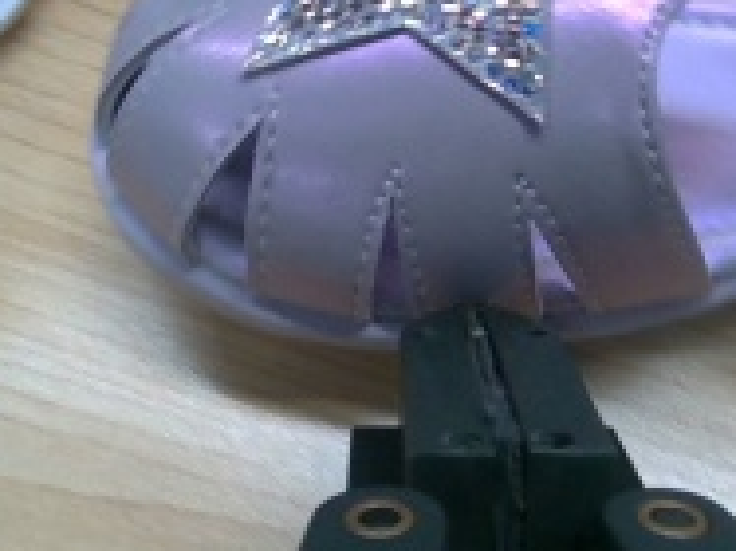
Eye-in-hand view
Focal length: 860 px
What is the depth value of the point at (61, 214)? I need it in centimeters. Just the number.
14.2

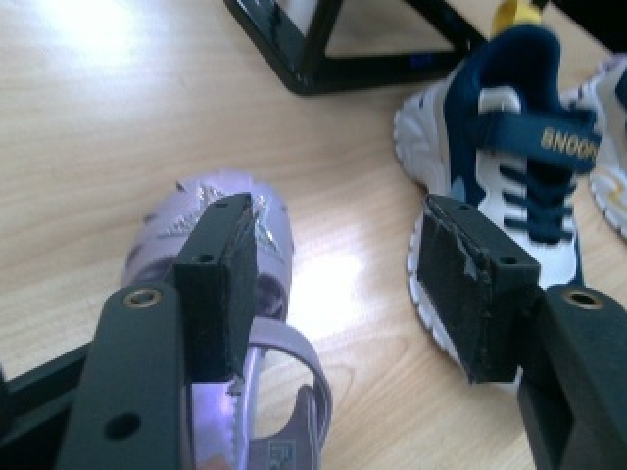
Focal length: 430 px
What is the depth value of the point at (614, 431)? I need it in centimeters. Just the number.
4.8

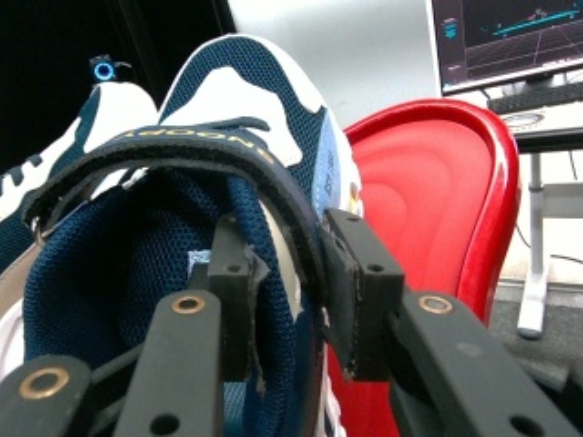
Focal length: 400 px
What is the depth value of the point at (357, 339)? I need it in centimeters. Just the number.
8.0

